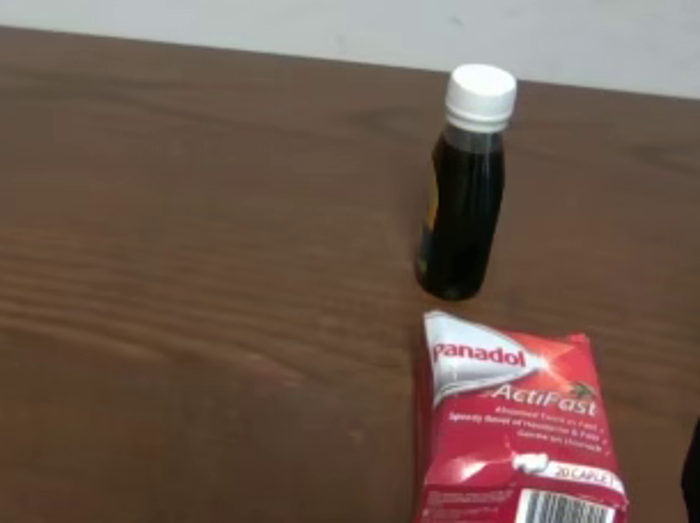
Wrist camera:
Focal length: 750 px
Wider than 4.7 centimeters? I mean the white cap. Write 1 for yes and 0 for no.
0
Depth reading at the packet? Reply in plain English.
Looking through the camera, the packet is about 24.9 centimeters away.
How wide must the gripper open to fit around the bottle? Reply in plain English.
The real width of the bottle is roughly 3.0 centimeters.
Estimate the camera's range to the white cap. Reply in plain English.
The camera sees the white cap at a depth of 31.9 centimeters.
